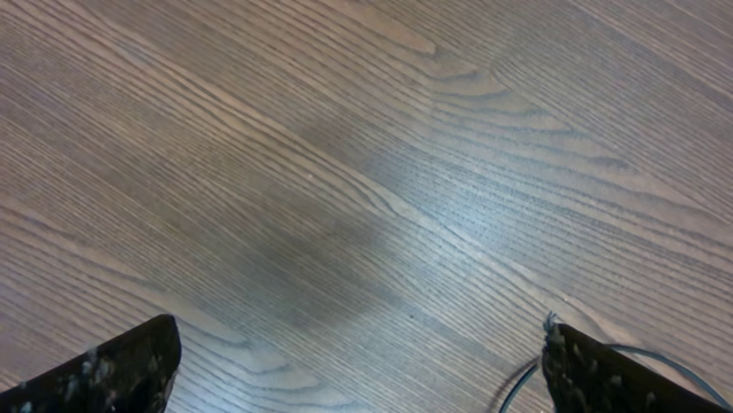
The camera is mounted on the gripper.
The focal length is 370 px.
The picture puts the point at (143, 55) at a depth of 12 inches.
The actual distance between the point at (126, 137) and the point at (52, 182) is close to 3 inches.
The camera sees the point at (70, 71) at a depth of 12 inches.
The camera depth at the point at (126, 137) is 12 inches.
Along the camera's viewing axis, the point at (544, 299) is 12 inches out.
The real-world distance between the point at (70, 71) and the point at (123, 169) is approximately 4 inches.
